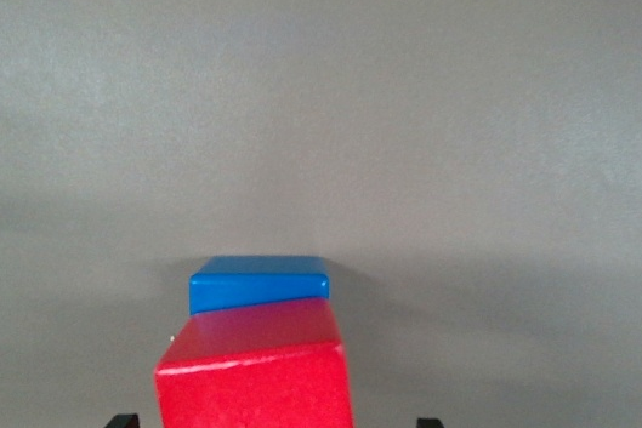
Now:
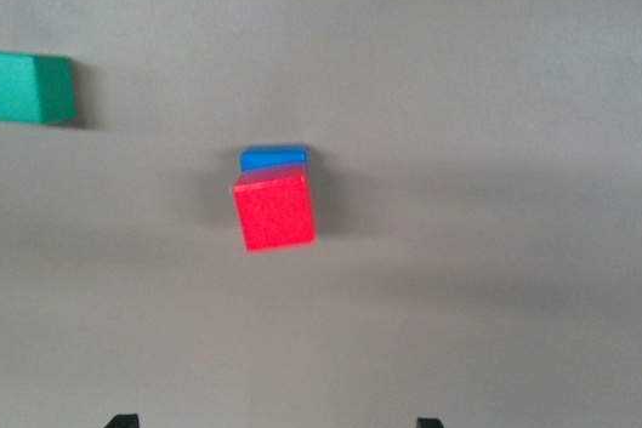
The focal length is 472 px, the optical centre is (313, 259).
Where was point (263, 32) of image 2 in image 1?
[251, 55]
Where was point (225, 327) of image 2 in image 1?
out of view
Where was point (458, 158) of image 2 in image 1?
[588, 291]
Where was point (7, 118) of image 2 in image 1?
out of view
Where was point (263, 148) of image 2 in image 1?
[239, 263]
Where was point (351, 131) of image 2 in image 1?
[401, 238]
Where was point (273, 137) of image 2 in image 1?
[258, 243]
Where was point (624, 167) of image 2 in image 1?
out of view
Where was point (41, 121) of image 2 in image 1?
out of view
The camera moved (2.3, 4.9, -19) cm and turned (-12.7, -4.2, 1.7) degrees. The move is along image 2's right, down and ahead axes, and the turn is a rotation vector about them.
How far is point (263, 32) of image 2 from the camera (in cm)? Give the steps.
Match in image 1: (251, 55)
Lens distortion: small
With the camera's turn undone = (251, 55) rotated by (12.7, 4.2, -1.7) degrees = (272, -81)
Shift in y = -81 - 32 = -113 px
Pixels from centre = -81 - 259 = -340 px
Depth = (focal length * move down - pixels from centre * move ahead) / shift = (472 * 4.9 - (-340) * (-19)) / (-113) = (2312.8 - 6460) / (-113) = -4147.2 / (-113) = 36.7 cm
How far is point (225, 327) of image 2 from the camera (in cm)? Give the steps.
Match in image 1: out of view, so can't triangulate
Depth by eye ≈ 46.7 cm
